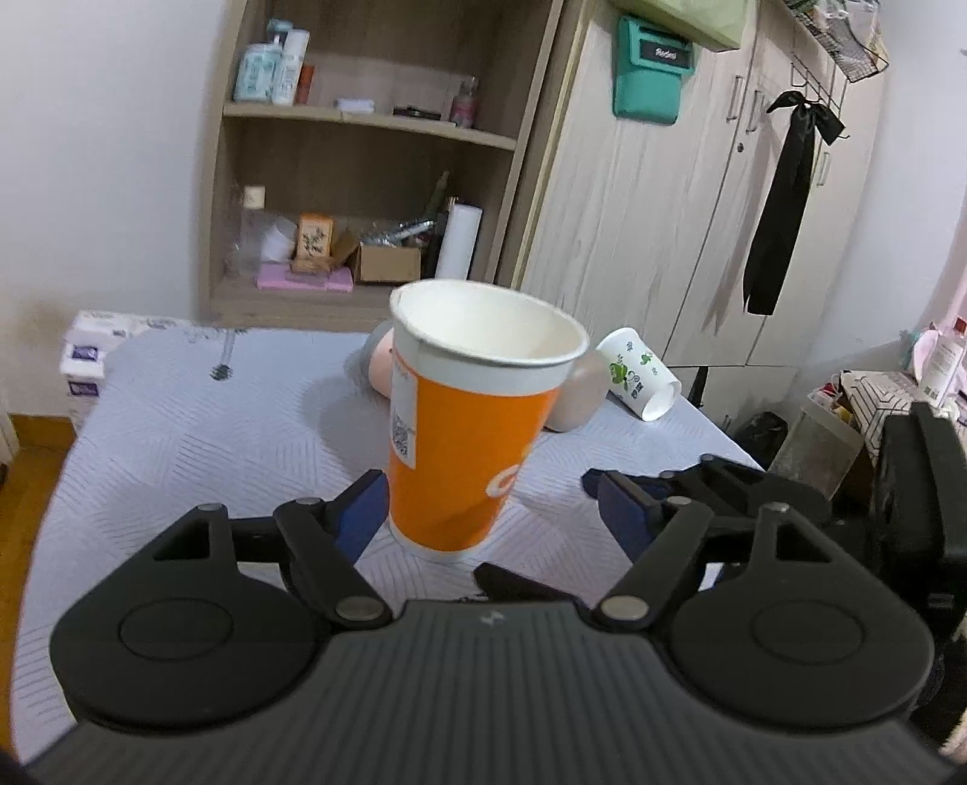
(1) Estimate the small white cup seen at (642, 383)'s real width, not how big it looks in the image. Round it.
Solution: approx. 6 centimetres
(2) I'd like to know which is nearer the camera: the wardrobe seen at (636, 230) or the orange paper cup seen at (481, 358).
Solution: the orange paper cup
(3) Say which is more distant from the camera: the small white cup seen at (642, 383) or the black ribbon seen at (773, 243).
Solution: the black ribbon
